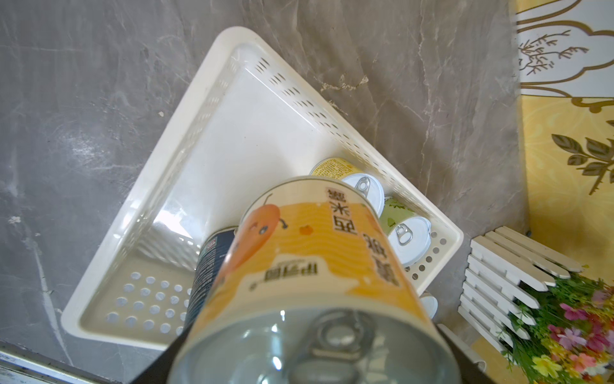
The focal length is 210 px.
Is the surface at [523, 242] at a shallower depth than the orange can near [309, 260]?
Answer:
no
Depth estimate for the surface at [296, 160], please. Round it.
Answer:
26 centimetres
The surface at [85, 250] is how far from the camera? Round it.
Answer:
23 centimetres
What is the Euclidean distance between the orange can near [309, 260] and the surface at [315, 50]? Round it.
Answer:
23 centimetres
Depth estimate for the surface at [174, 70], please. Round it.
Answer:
20 centimetres
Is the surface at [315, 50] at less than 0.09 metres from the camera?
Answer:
no
